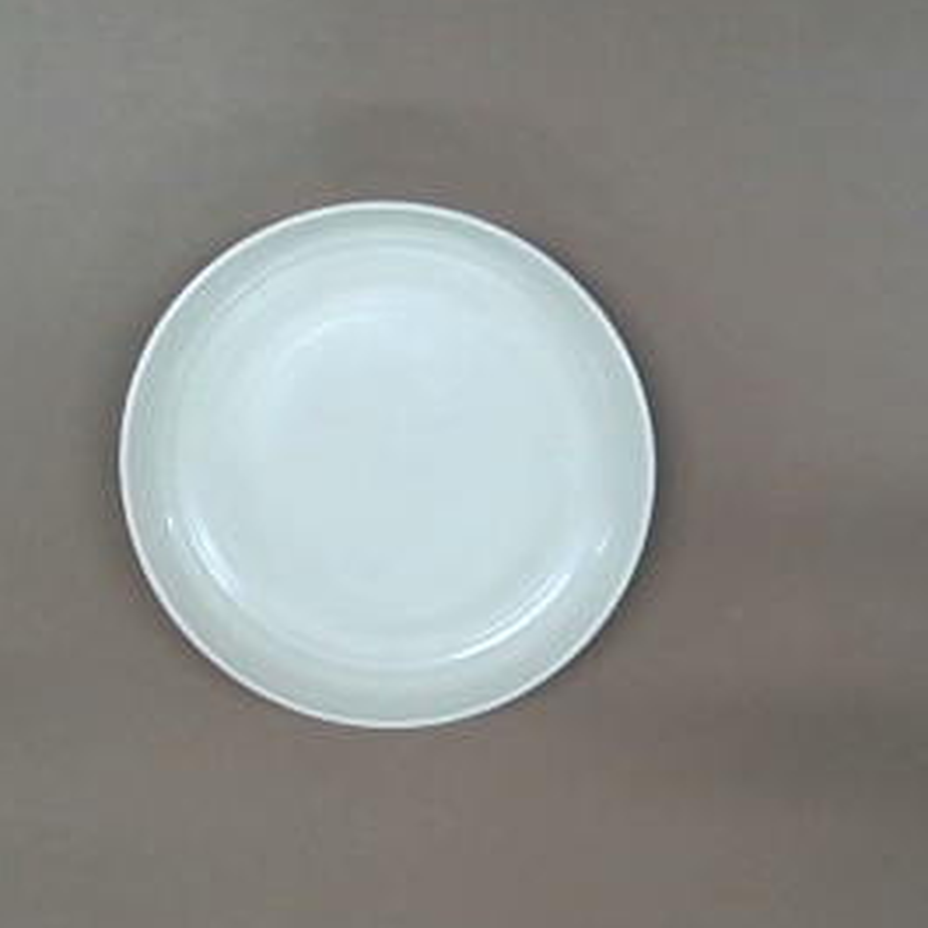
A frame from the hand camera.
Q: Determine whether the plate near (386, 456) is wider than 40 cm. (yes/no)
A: No.
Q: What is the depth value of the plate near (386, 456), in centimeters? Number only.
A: 52.2
